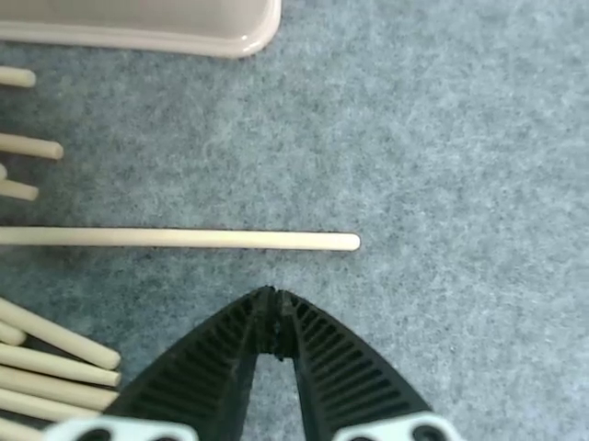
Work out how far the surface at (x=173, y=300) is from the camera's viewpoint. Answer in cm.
13.6 centimetres.
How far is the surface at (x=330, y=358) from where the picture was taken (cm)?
9.4 centimetres.
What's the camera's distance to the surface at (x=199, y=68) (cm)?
14.9 centimetres.
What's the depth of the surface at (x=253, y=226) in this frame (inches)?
5.6 inches.
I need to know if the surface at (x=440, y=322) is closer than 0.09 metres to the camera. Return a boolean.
False
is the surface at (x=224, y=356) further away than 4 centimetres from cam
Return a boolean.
True
